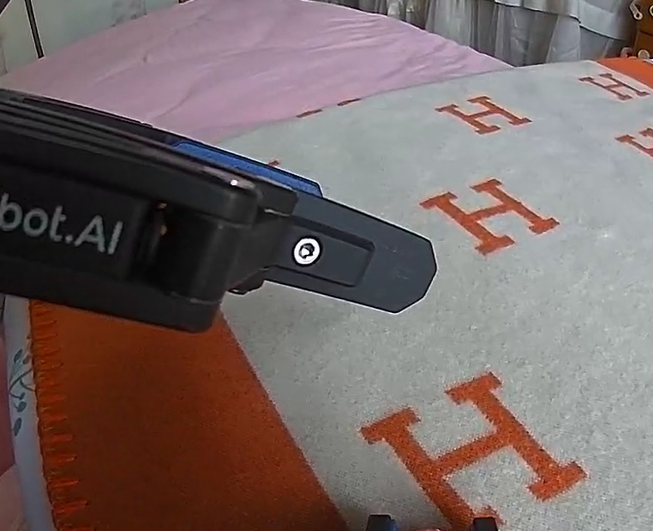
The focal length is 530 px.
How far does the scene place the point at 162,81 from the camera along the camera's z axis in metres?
0.902

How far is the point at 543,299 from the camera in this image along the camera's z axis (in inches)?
6.80

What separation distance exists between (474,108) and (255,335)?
0.706 ft

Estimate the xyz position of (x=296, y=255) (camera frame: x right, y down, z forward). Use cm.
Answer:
(-0.6, -0.2, 9.9)

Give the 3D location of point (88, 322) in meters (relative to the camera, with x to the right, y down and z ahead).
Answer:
(-0.097, 0.017, 0.197)

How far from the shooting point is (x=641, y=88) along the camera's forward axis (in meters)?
0.359

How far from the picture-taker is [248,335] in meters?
0.177

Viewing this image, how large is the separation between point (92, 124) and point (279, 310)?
13.2 cm

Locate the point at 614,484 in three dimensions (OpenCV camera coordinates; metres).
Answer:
(0.076, 0.056, 0.115)

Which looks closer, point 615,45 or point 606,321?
point 606,321

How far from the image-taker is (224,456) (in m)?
0.140

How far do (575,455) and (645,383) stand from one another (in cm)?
3.9

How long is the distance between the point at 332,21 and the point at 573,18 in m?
0.589

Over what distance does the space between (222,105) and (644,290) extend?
0.662 metres

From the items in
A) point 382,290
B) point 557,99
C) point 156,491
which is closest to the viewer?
point 382,290

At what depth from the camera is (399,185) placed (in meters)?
0.242

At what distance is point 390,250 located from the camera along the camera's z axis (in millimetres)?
110

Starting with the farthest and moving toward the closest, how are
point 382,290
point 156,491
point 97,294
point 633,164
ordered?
point 633,164 > point 156,491 > point 382,290 > point 97,294

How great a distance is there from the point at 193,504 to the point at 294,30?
1076 mm

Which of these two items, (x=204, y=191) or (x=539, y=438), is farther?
(x=539, y=438)

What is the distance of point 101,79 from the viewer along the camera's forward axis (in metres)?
1.054

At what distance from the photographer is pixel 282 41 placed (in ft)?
3.215

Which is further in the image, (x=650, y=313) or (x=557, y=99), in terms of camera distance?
(x=557, y=99)
